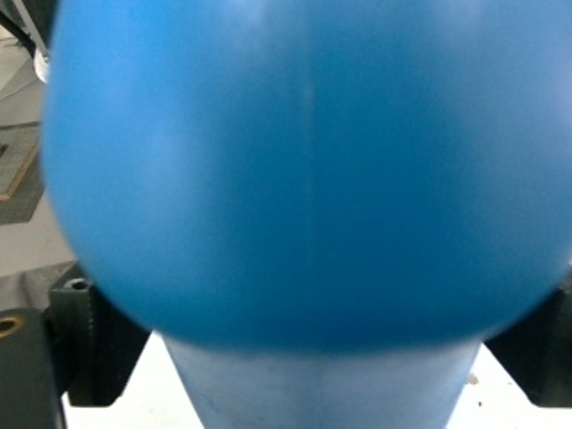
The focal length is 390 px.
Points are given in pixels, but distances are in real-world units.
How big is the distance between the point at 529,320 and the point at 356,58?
0.211 feet

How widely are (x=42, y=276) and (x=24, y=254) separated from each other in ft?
3.009

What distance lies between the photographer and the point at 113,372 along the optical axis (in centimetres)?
7.5

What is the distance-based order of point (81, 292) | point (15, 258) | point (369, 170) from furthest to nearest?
point (15, 258) > point (81, 292) > point (369, 170)

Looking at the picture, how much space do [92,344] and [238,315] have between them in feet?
0.121

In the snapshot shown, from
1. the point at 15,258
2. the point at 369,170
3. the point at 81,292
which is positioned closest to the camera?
the point at 369,170

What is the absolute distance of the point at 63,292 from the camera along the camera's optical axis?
0.068 m

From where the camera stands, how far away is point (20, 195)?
1.266m

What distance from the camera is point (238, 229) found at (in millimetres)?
44

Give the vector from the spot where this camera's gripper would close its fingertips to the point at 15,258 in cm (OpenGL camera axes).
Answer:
(-79.4, -11.9, -97.6)

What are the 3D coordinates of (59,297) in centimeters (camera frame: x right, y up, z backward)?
(-4.1, -1.5, -6.8)

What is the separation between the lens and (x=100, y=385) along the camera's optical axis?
72 millimetres

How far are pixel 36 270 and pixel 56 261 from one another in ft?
2.684

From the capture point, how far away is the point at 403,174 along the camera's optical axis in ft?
0.140

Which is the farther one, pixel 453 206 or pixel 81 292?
pixel 81 292

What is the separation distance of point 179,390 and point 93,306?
11.9 cm

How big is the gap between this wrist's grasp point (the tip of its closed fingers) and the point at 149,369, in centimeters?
11.2

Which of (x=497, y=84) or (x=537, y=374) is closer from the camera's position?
(x=497, y=84)

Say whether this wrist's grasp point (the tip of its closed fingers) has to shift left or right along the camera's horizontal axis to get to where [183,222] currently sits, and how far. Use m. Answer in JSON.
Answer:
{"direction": "left", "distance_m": 0.016}

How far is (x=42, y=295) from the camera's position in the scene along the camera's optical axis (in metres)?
0.335

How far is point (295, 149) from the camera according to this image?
0.134 ft

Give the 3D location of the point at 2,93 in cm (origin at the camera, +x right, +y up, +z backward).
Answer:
(-133.3, 56.8, -175.1)

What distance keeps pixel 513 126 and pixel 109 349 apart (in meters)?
0.076

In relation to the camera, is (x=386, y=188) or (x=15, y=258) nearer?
(x=386, y=188)

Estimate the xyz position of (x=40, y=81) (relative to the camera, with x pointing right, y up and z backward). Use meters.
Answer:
(-1.194, 0.647, -1.819)

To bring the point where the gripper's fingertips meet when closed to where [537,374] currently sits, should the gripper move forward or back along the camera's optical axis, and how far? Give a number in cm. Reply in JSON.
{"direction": "back", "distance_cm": 3.8}

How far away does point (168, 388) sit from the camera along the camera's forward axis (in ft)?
0.556
